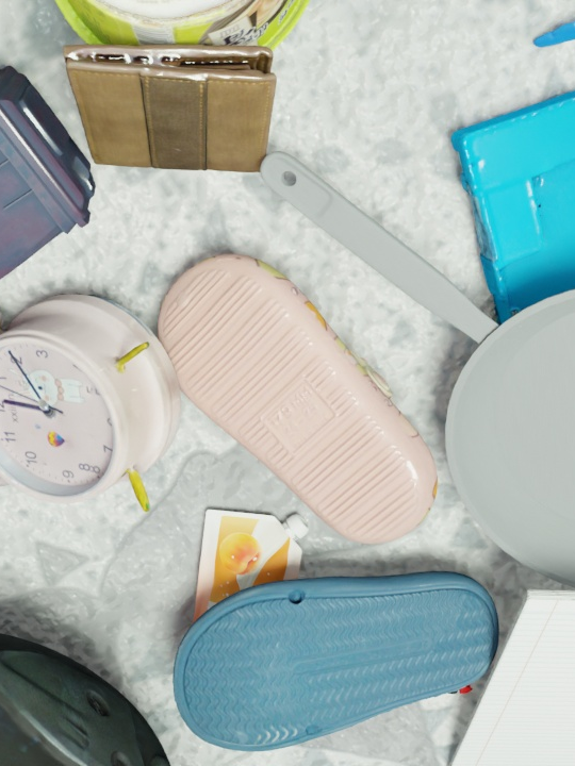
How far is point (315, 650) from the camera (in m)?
0.601
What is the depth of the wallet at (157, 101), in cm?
50.3
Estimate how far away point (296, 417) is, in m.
0.532
